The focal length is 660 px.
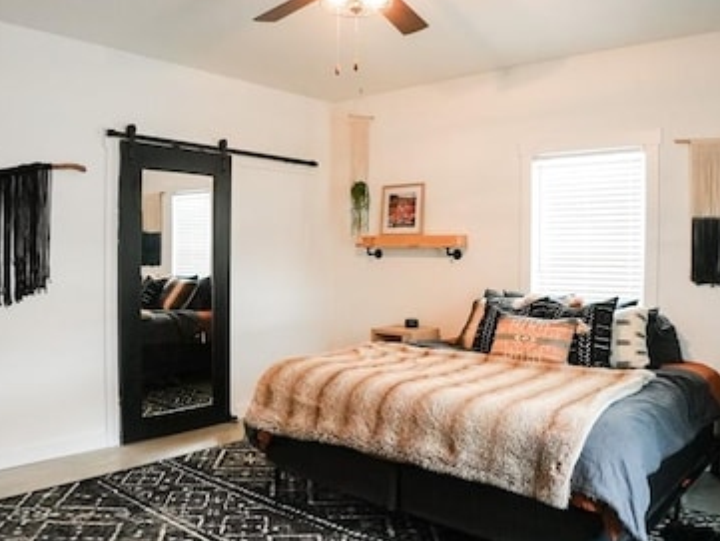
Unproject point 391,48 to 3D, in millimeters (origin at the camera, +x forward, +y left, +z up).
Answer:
(4501, -219, 1509)

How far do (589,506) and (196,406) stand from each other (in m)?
3.39

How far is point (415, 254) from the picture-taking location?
18.1ft

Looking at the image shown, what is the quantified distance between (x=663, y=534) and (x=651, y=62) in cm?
288

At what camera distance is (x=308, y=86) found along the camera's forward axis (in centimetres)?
550

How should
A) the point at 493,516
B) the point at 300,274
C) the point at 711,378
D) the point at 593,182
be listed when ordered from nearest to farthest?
the point at 493,516, the point at 711,378, the point at 593,182, the point at 300,274

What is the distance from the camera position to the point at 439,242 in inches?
203

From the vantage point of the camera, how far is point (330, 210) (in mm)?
6042

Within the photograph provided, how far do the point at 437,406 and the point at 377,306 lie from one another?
2928 mm

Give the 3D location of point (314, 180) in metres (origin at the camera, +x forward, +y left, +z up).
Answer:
(5.93, 0.41, 0.80)

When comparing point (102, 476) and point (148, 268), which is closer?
point (102, 476)

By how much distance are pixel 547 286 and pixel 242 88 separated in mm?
2836

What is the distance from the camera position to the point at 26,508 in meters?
3.37

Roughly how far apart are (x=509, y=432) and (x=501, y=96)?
123 inches

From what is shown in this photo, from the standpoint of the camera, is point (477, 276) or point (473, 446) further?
point (477, 276)

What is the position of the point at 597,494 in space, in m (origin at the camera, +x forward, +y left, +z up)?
(2.31, -0.83, -0.78)

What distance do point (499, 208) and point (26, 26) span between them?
3.40m

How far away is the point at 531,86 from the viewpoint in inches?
190

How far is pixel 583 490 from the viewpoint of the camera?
2353 millimetres

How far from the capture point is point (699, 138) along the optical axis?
4.11 m

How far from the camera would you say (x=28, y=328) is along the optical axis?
13.7ft

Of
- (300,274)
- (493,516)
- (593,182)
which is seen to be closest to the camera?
(493,516)

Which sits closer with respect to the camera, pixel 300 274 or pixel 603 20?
pixel 603 20
